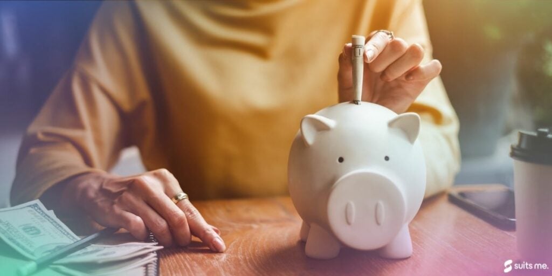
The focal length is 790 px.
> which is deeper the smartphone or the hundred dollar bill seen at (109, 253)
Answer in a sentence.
The smartphone is the more distant one.
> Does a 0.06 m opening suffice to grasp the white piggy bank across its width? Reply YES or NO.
NO.
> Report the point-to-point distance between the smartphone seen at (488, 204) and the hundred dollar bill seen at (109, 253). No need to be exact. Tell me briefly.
roughly 0.46 m
